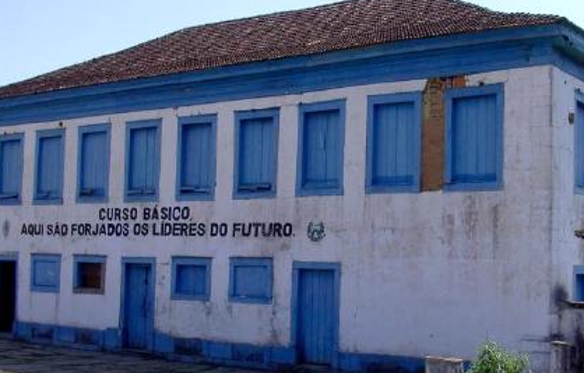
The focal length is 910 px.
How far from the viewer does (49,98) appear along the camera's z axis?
20.2 metres

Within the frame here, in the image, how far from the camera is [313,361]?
15.5m

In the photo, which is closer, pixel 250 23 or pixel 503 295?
pixel 503 295

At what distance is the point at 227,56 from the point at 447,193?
5738 mm

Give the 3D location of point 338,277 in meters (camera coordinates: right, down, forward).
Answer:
(0.78, 1.52, 15.21)

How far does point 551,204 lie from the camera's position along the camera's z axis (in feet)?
42.5

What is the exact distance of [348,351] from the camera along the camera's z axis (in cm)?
1488

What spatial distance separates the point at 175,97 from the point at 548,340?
8.89m

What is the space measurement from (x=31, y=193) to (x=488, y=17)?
36.5 feet

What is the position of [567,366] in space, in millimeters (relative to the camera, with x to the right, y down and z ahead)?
(3665, 2393, 11856)

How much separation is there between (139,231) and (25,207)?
11.8 ft

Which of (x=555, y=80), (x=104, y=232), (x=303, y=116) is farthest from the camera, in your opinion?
(x=104, y=232)

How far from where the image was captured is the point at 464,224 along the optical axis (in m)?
13.8

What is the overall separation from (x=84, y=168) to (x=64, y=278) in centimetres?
237

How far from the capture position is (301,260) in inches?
620

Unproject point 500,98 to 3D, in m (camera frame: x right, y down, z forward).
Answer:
(3.14, -1.33, 13.61)

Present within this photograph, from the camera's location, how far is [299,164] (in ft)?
52.3

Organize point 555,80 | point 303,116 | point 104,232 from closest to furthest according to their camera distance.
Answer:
1. point 555,80
2. point 303,116
3. point 104,232

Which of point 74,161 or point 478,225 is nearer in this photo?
point 478,225

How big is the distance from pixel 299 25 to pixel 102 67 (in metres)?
4.88

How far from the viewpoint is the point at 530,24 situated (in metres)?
13.0

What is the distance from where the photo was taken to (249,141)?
1690 cm

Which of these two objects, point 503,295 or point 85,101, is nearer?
point 503,295
